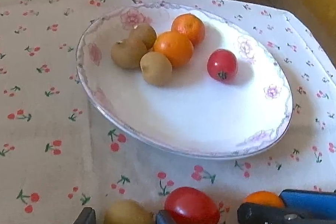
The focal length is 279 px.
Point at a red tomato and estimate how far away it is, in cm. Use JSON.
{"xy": [191, 207], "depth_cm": 15.2}
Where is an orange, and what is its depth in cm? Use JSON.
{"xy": [263, 198], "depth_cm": 16.5}
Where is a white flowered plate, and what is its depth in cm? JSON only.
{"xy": [259, 142], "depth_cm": 18.3}
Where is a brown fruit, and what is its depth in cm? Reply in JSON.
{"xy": [129, 223], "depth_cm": 14.6}
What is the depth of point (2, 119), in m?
0.203
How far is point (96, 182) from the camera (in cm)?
18.9
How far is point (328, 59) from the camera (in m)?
0.308
